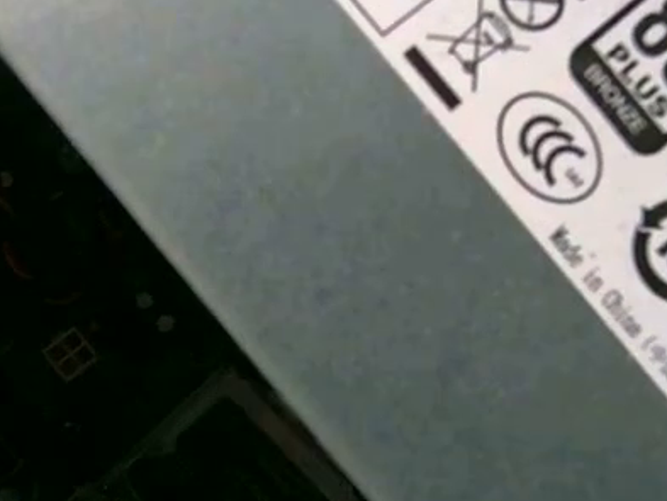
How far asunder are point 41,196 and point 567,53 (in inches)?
6.47

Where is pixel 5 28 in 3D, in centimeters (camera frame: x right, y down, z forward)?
(-2.0, -1.4, 4.1)

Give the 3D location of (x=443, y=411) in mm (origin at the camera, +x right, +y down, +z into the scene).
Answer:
(7, 10, 41)

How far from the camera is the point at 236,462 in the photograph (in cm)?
17.9

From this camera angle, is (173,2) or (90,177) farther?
(90,177)

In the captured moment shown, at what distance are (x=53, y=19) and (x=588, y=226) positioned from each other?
0.04 m

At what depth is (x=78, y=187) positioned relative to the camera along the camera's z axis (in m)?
0.18

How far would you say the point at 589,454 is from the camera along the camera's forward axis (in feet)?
0.14

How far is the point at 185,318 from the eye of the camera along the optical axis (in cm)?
17.9

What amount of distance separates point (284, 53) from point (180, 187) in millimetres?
11

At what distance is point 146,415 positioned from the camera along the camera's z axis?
0.18 m

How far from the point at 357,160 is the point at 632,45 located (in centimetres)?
2.0

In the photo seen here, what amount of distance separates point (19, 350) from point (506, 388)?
163mm

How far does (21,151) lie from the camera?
179 mm

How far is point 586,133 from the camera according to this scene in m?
0.04

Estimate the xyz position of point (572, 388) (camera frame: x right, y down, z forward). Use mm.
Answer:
(15, 9, 42)

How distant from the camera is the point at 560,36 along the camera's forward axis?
0.04 metres

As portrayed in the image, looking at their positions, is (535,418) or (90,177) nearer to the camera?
(535,418)

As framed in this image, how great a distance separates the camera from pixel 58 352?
0.17m

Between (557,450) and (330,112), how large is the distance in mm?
26
